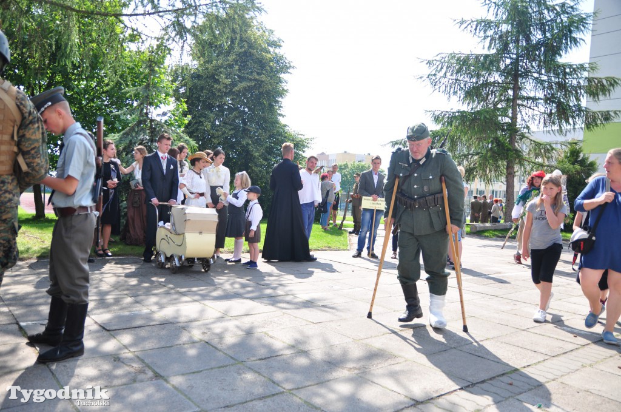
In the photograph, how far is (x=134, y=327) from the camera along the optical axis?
4.50 meters

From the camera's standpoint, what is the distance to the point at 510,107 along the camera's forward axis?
24516 mm

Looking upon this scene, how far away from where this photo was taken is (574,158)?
27.5 meters

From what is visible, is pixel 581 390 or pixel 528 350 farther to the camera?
pixel 528 350

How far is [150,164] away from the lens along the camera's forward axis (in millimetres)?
8414

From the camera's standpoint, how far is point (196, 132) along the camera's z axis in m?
32.6

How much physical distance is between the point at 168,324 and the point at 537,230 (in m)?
4.62

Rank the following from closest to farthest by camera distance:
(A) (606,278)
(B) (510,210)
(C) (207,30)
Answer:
(A) (606,278) → (C) (207,30) → (B) (510,210)

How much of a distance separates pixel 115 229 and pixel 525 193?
9486 mm

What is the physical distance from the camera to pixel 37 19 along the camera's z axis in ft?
27.0

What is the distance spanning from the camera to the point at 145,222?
10125 mm

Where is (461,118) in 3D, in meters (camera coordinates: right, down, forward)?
(7.64, -4.44, 23.70)

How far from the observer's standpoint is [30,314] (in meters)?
4.79

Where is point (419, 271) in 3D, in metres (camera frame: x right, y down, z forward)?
(1.27, 0.76, 5.48)

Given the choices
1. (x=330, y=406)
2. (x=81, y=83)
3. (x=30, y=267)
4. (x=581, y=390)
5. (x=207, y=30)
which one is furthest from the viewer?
(x=81, y=83)

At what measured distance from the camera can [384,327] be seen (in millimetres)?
5074

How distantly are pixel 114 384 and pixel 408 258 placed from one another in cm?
326

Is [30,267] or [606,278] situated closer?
[606,278]

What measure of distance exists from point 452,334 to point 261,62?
31880 mm

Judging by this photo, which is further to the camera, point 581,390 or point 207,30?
point 207,30

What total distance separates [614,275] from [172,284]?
5.48 meters

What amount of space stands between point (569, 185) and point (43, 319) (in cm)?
2811

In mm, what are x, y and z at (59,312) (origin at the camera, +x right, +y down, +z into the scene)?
(-2118, 901, 3967)
